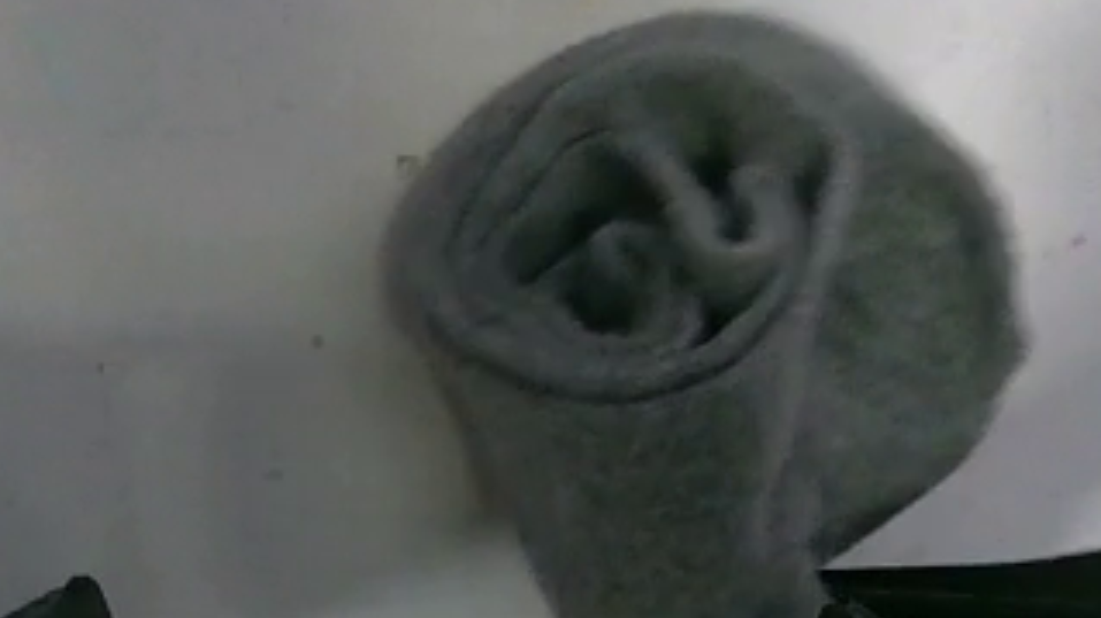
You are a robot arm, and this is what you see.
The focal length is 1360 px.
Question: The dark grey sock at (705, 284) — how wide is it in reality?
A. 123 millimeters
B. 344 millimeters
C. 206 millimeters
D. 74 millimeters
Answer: D

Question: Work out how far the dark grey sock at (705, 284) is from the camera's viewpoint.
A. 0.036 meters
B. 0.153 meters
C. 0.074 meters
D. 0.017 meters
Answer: B

